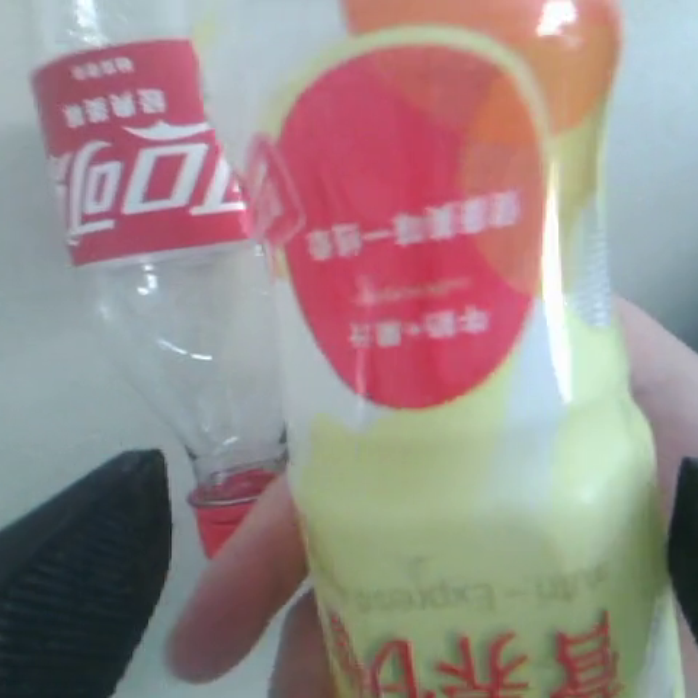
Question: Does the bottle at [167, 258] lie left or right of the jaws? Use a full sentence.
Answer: Relative to the gripper, the bottle at [167, 258] is on the left.

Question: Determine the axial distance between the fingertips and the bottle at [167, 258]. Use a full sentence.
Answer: The bottle at [167, 258] lies ahead of the gripper tips, along the gripper axis, by 6.0 centimetres.

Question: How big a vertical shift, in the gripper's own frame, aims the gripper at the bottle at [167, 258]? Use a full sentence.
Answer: The TCP, moving up or down in the tool frame to center on the bottle at [167, 258], needs to go 2.6 centimetres up.

